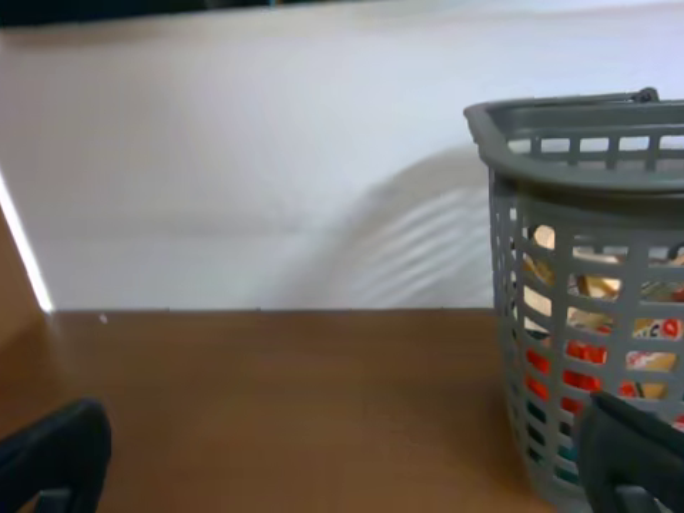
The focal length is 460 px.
Q1. Find the distance between the white wall at (x=252, y=170) and the camera. Round it.
A1. 60 centimeters

Q2. I'm trying to tell which is farther from the camera, the point at (x=301, y=429) or the point at (x=137, y=332).
A2. the point at (x=137, y=332)

Q3. depth of the point at (x=372, y=345)
Round it.
A3. 57 centimeters

Q4. please estimate depth for the point at (x=465, y=215)
Round it.
A4. 58 centimeters

Q5. If you stretched a string from the point at (x=262, y=311) straight to the point at (x=230, y=274), how long would it be? Round it.
A5. 7 centimeters

